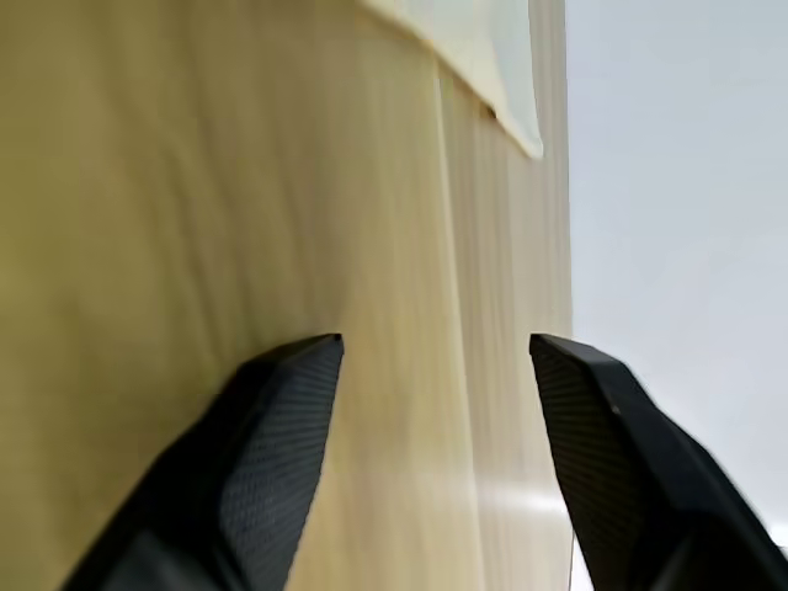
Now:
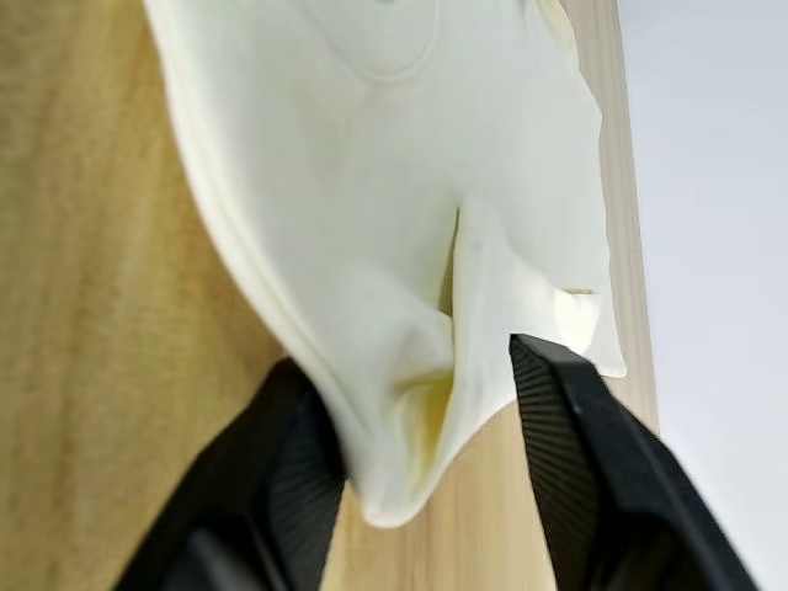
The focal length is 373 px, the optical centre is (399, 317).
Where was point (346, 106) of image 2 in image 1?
out of view
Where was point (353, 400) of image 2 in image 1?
out of view
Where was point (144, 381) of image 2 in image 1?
out of view
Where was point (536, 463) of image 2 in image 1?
on the gripper
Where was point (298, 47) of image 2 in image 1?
out of view
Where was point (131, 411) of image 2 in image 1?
out of view
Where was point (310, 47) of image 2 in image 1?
out of view
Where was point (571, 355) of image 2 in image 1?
on the gripper
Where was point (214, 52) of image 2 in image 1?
out of view
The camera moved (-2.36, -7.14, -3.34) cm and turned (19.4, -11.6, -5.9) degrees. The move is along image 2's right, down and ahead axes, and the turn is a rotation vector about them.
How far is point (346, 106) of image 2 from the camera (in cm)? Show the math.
Match in image 1: out of view, so can't triangulate
Estimated depth ≈ 11.8 cm
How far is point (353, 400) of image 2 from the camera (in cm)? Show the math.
Match in image 1: out of view, so can't triangulate
Estimated depth ≈ 7.4 cm
